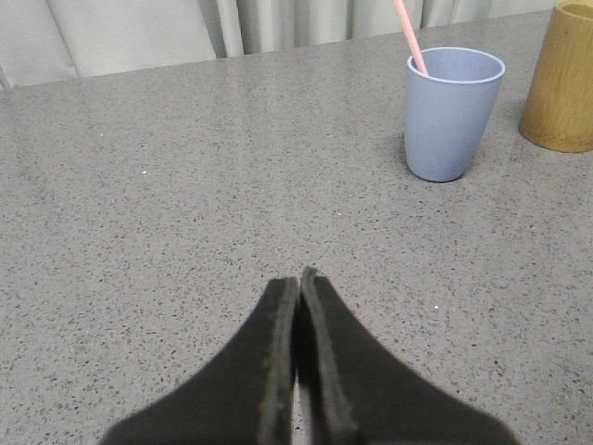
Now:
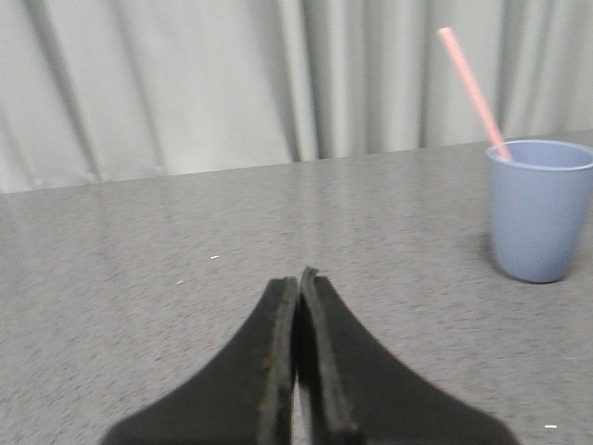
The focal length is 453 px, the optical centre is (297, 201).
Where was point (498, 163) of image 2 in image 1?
[413, 74]
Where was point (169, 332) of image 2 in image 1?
[107, 253]
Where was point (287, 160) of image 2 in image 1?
[212, 57]
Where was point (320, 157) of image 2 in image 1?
[246, 51]
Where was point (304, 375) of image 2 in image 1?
on the gripper
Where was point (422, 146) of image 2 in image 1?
[348, 37]
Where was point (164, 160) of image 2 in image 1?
[75, 61]
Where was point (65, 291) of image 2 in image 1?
out of view
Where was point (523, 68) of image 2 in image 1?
out of view
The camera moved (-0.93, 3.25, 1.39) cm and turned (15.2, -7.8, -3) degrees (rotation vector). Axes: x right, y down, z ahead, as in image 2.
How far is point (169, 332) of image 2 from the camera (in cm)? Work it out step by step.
In image 1: (107, 253)
Lens distortion: small
Without the rotation = (107, 253) rotated by (-15.2, 7.8, 3) degrees = (161, 367)
Shift in y = 367 − 332 = 35 px
Pixels from centre = 367 − 201 = 166 px
Depth = (focal length × move down − pixels from centre × move ahead) ÷ shift = (453 × 3.25 − 166 × 1.39) ÷ 35 = (1472.25 − 230.74) ÷ 35 = 1241.51 ÷ 35 = 35.5 cm
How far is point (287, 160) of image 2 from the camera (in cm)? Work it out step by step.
In image 1: (212, 57)
Lens distortion: small
Without the rotation = (212, 57) rotated by (-15.2, 7.8, 3) degrees = (282, 181)
Shift in y = 181 − 160 = 21 px
Pixels from centre = 181 − 201 = -20 px
Depth = (focal length × move down − pixels from centre × move ahead) ÷ shift = (453 × 3.25 − (-20) × 1.39) ÷ 21 = (1472.25 − (-27.8)) ÷ 21 = 1500.05 ÷ 21 = 71.4 cm
